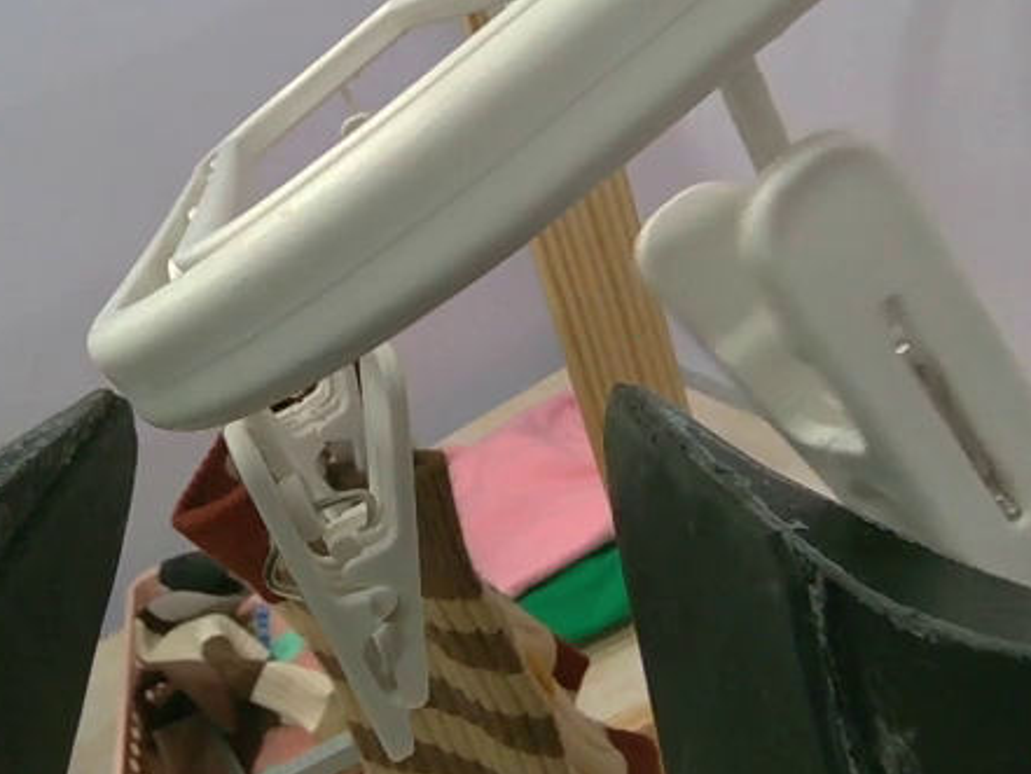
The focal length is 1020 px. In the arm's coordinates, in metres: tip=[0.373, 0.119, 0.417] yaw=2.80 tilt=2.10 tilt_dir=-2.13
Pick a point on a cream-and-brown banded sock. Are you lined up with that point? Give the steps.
Cream-and-brown banded sock: at (517, 761)
Spot straight below the gripper: (396, 469)
Gap right in the image ≈ -0.006 m, ignoring height (the point only appears right of the landing spot because of the viewpoint)
Gap up in the image ≈ 0.040 m, ignoring height (the point only appears below the landing spot because of the viewpoint)
Image right, in the arm's axes = (cos(yaw), sin(yaw)) = (cos(2.80), sin(2.80)) = (-0.942, 0.335)
Image up, in the arm's axes = (-sin(yaw), cos(yaw)) = (-0.335, -0.942)
Move = gap right * image right + gap up * image up = -0.006 * (-0.942, 0.335) + 0.040 * (-0.335, -0.942) = (-0.008, -0.040) m
Target = tip + move = (0.373, 0.119) + (-0.008, -0.040) = (0.365, 0.079) m
Distance to move = sqrt((-0.008)^2 + (-0.040)^2) = 0.041 m
Lined up (within 0.02 m)? 0.041 >= 0.02, so no
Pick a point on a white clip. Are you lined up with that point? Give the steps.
White clip: at (800, 265)
Spot straight below the gripper: (396, 469)
Gap right in the image ≈ 0.052 m
Gap up in the image ≈ -0.046 m, ignoring height (the point only appears above the landing spot because of the viewpoint)
Image right, in the arm's axes = (cos(yaw), sin(yaw)) = (cos(2.80), sin(2.80)) = (-0.942, 0.335)
Image up, in the arm's axes = (-sin(yaw), cos(yaw)) = (-0.335, -0.942)
Move = gap right * image right + gap up * image up = 0.052 * (-0.942, 0.335) + (-0.046) * (-0.335, -0.942) = (-0.034, 0.061) m
Target = tip + move = (0.373, 0.119) + (-0.034, 0.061) = (0.339, 0.180) m
Distance to move = sqrt((-0.034)^2 + 0.061^2) = 0.070 m
Lined up (within 0.02 m)? 0.070 >= 0.02, so no
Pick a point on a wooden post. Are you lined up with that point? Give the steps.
Wooden post: at (620, 328)
Spot straight below the gripper: (396, 469)
Gap right in the image ≈ 0.067 m
Gap up in the image ≈ 0.284 m
Image right, in the arm's axes = (cos(yaw), sin(yaw)) = (cos(2.80), sin(2.80)) = (-0.942, 0.335)
Image up, in the arm's axes = (-sin(yaw), cos(yaw)) = (-0.335, -0.942)
Move = gap right * image right + gap up * image up = 0.067 * (-0.942, 0.335) + 0.284 * (-0.335, -0.942) = (-0.158, -0.245) m
Target = tip + move = (0.373, 0.119) + (-0.158, -0.245) = (0.215, -0.126) m
Distance to move = sqrt((-0.158)^2 + (-0.245)^2) = 0.292 m
Lined up (within 0.02 m)? 0.292 >= 0.02, so no
